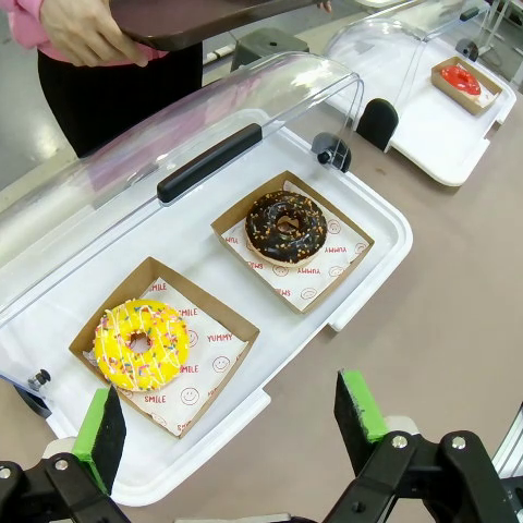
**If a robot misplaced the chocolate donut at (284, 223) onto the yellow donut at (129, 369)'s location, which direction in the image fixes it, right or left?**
Right.

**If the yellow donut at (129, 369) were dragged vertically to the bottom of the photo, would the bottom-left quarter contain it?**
Yes.

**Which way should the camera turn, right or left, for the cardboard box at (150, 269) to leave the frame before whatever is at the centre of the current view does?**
Right.

